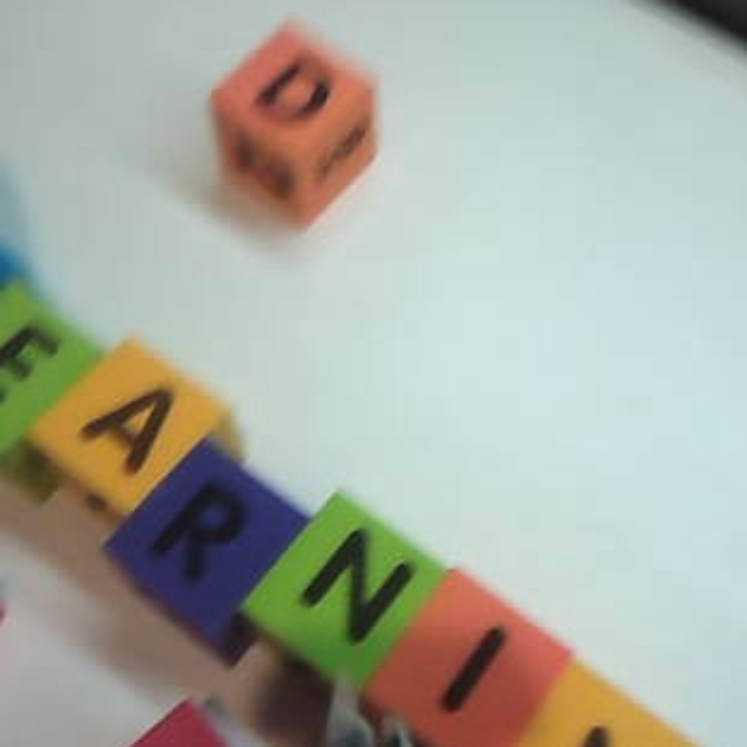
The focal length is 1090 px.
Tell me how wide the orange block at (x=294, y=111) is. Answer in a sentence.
Side to side, the width of the orange block at (x=294, y=111) is about 76mm.
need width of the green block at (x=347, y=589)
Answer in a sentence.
The breadth of the green block at (x=347, y=589) is about 48mm.
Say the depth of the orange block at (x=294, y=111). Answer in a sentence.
The orange block at (x=294, y=111) appears at a camera distance of 454mm.
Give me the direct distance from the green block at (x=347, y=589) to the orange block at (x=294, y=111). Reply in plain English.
Straight-line distance, the green block at (x=347, y=589) to the orange block at (x=294, y=111): 201mm.
